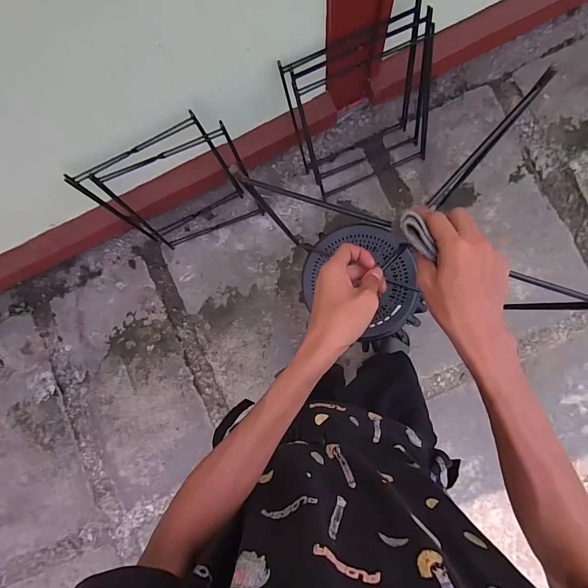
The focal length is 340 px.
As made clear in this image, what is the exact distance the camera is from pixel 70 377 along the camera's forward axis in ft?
4.972

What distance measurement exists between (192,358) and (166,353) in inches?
4.71

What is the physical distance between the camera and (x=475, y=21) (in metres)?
1.519

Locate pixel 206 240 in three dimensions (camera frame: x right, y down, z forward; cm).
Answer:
(-39.5, -24.4, 154.3)

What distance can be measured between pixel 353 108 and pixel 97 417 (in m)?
1.741

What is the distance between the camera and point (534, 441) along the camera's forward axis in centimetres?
31.4

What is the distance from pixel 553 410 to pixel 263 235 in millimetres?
1370

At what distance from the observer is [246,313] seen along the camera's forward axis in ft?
4.780

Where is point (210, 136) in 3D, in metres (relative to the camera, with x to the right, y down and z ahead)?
(-0.283, -0.537, 1.159)

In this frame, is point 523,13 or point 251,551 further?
point 523,13

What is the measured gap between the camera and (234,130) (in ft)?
3.857

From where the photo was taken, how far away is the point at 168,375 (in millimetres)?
1484

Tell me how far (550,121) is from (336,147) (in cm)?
87.0

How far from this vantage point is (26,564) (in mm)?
1433

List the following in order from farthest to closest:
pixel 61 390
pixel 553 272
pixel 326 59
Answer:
1. pixel 61 390
2. pixel 553 272
3. pixel 326 59

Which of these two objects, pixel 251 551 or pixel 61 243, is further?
pixel 61 243

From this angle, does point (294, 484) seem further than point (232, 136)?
No

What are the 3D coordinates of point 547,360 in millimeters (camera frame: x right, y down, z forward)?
(1004, 265, 1347)

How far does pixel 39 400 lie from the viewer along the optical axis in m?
1.487

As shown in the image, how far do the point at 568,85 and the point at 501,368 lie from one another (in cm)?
168.4

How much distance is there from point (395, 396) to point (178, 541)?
439 millimetres

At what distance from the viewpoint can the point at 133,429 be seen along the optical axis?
1458mm

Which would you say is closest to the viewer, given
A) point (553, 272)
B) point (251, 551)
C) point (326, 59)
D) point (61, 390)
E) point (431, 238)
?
point (251, 551)
